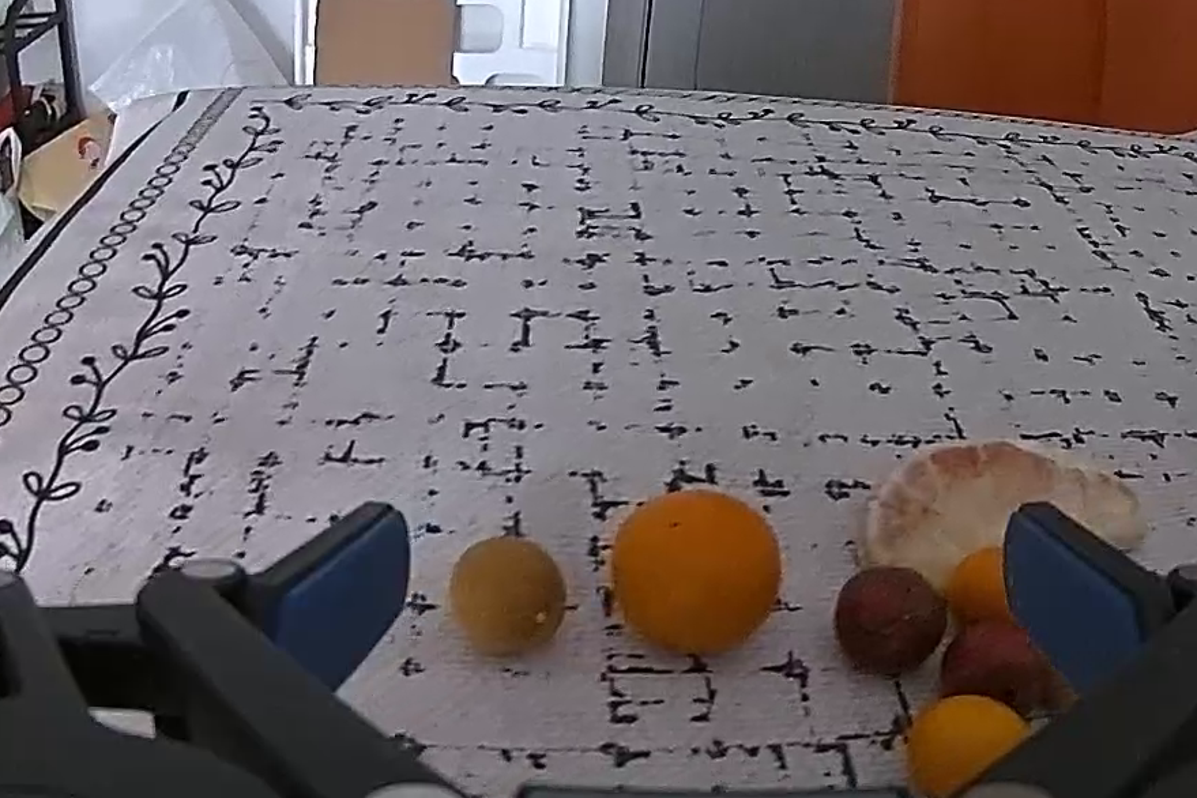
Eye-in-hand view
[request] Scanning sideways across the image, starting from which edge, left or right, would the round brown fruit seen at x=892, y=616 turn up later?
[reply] Left.
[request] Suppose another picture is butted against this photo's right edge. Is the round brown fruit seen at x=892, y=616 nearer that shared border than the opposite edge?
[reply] Yes.
